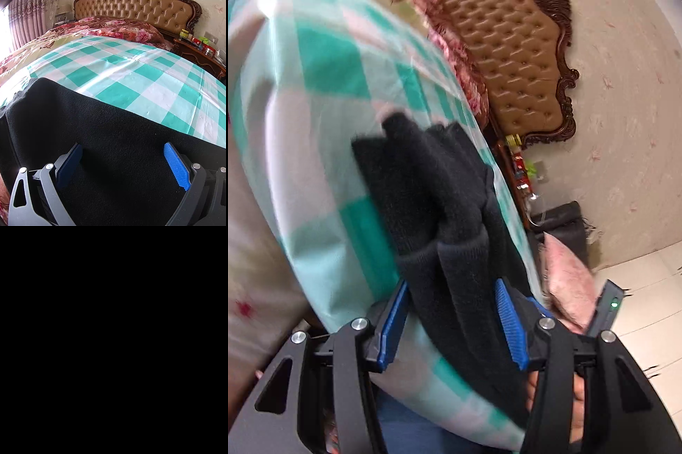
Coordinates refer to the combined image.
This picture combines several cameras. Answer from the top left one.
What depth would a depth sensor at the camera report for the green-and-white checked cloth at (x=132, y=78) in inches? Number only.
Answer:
8.6
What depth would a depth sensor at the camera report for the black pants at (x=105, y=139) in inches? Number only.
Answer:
4.6
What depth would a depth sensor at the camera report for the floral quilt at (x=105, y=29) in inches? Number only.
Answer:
25.4
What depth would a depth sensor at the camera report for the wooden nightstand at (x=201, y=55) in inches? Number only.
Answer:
22.5
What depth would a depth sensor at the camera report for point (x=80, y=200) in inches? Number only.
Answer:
3.1
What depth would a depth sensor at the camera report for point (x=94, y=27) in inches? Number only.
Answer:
32.2
